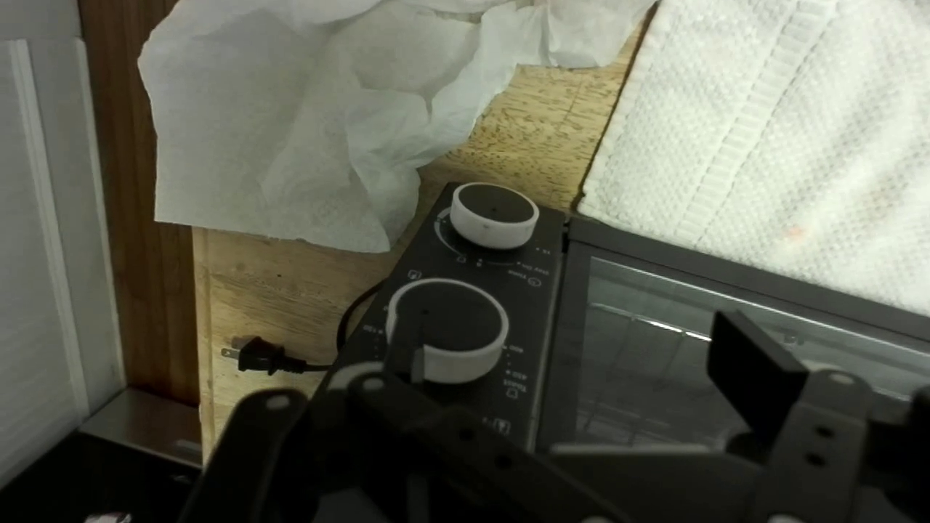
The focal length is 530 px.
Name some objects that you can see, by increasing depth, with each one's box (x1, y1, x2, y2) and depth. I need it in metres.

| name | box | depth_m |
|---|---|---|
| white towel | [579, 0, 930, 315] | 0.283 |
| white paper sheet | [139, 0, 652, 252] | 0.317 |
| black power plug | [238, 336, 331, 376] | 0.408 |

